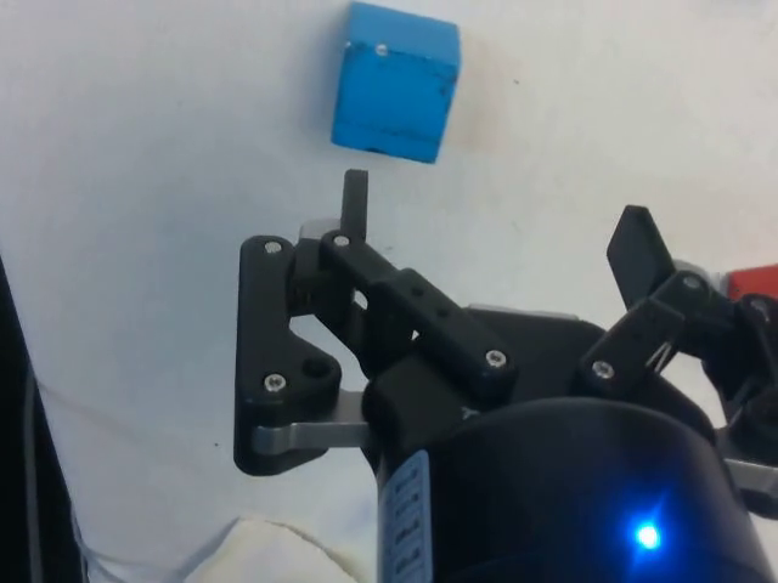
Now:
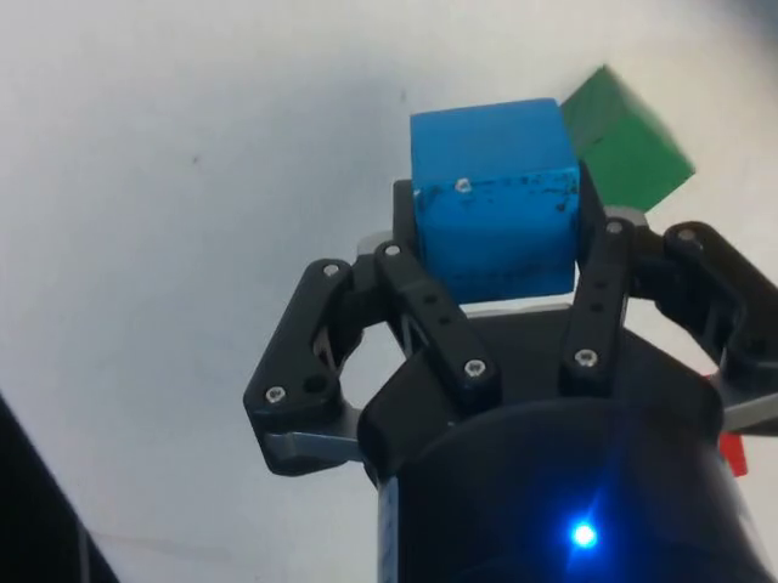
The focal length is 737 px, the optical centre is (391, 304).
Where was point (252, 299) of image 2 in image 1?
[319, 42]
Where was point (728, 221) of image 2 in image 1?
out of view
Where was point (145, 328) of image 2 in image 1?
[172, 58]
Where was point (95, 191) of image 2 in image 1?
out of view
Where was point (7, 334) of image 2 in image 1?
out of view
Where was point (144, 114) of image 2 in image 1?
out of view
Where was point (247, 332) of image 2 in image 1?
[299, 91]
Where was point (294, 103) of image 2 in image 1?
out of view
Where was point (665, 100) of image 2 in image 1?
out of view
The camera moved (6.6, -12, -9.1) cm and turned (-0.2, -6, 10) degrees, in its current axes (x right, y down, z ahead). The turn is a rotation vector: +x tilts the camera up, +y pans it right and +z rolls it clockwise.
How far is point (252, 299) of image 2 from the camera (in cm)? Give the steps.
In image 1: (319, 42)
Lens distortion: small
Corrected for the turn = (319, 42) rotated by (0.2, 6, -10) degrees = (352, 51)
Parallax in y = 51 - 299 = -248 px
Pixels from centre = 51 - 304 = -253 px
Depth = (focal length × move down - pixels from centre × move ahead) / parallax = (737 × (-12) - (-253) × (-9.1)) / (-248) = (-8844 - 2302.3) / (-248) = -11146.3 / (-248) = 44.9 cm
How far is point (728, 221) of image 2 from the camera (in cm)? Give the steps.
In image 1: out of view, so can't triangulate
Estimated depth ≈ 41.9 cm
